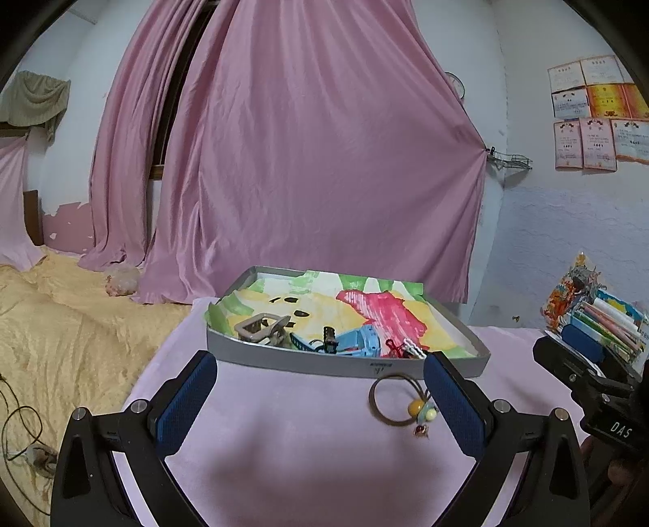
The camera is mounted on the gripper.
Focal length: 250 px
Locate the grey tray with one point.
(308, 367)
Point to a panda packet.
Not in frame.
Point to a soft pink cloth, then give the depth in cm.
(284, 425), 17.9 centimetres
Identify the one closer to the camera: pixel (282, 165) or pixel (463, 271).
pixel (282, 165)
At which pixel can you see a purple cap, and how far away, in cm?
No purple cap in this image.
